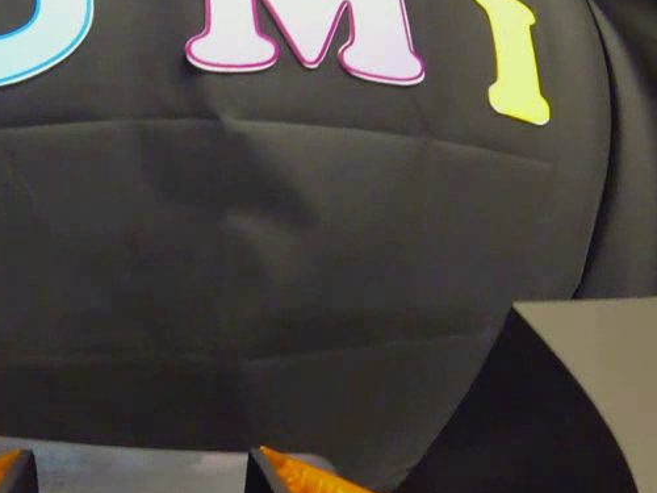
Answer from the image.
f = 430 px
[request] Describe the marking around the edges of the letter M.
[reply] It has a thin pink-purple line running just inside its white edge.
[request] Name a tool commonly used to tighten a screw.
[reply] A screwdriver
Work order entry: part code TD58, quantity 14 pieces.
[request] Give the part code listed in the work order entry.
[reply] The part code is TD58.
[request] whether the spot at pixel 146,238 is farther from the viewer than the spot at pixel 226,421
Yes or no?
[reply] no
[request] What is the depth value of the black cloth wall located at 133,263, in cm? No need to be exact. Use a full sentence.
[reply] The distance from the camera to the black cloth wall located at 133,263 is 54 centimetres.
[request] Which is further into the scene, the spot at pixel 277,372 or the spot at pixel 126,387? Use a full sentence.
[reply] Looking at the spot at pixel 277,372 and the spot at pixel 126,387, the one further back is the spot at pixel 277,372.
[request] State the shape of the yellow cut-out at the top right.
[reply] Like a capital letter I
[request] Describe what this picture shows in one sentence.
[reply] A creased black sheet of material hangs with colourful cut-out letters along the top, with a pale flat surface at the lower right and orange gripper tips at the bottom edge.
